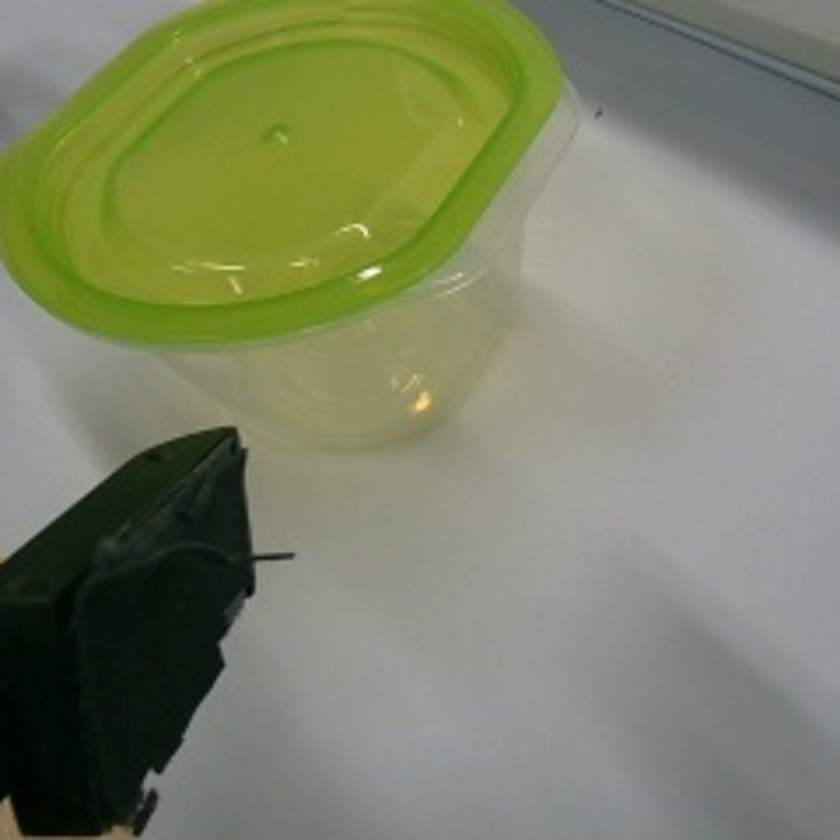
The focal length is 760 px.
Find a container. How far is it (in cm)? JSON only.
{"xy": [260, 204], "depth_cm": 14.0}
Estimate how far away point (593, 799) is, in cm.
13.2
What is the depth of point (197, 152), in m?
0.149
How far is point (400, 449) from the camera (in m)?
0.176
